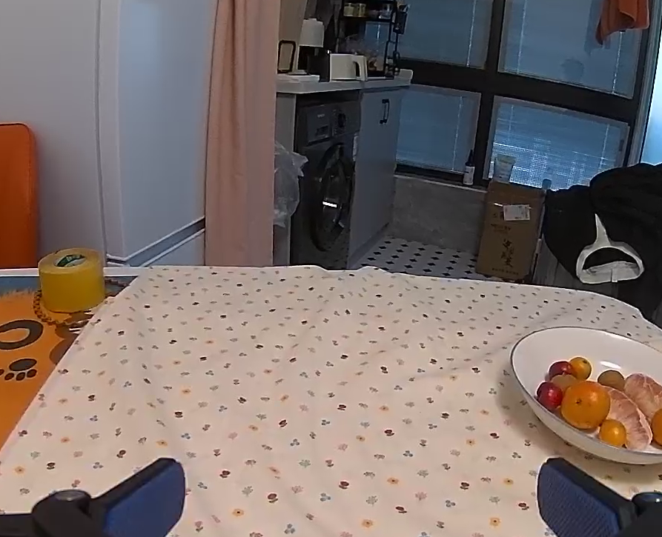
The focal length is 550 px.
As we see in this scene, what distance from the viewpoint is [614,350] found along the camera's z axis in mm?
514

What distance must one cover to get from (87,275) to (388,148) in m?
2.35

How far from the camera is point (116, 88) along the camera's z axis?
981 millimetres

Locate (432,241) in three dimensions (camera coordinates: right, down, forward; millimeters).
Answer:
(561, -153, 3035)

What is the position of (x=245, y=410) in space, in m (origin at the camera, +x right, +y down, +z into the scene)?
(-0.071, 0.114, 0.436)

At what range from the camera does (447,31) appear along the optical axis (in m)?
2.77

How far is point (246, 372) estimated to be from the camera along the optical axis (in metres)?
0.49

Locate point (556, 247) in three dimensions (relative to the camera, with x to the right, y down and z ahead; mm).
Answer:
(574, -63, 1334)

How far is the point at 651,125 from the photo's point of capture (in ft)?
7.38

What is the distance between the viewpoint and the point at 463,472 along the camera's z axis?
381 mm

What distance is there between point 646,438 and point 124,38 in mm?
1062

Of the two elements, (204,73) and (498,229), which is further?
(498,229)

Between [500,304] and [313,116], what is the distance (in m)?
1.34

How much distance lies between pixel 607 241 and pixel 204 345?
3.661ft

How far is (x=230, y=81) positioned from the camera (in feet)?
4.30

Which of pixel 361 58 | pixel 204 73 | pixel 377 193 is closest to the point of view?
pixel 204 73

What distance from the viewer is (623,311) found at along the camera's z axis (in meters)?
0.68

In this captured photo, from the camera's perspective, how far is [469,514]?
342 mm

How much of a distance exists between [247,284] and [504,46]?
2534mm

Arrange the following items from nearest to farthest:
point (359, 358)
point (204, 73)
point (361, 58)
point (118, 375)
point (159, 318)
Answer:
point (118, 375) → point (359, 358) → point (159, 318) → point (204, 73) → point (361, 58)

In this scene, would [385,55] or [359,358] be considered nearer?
[359,358]

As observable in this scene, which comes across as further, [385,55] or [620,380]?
[385,55]

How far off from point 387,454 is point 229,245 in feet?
3.65
